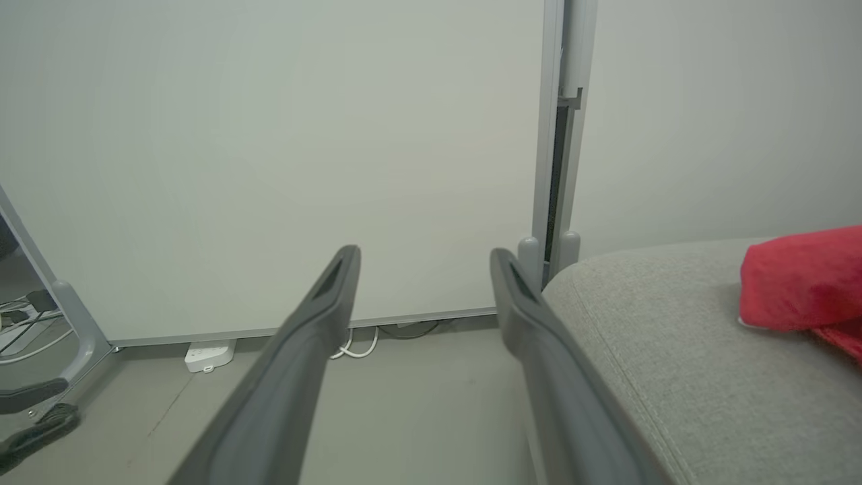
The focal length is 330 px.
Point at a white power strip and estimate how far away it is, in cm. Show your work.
Pixel: (211, 354)
Edges: (185, 358), (232, 355)
Size in pixels = sqrt((232 - 185)**2 + (358 - 355)**2) = 47 px
Physical size ~ 9.8 cm
Depth = focal length * physical size / size in pixels = 330 * 9.8 / 47 = 68.8 cm
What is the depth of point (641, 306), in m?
0.283
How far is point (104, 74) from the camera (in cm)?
47.2
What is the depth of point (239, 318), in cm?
68.8
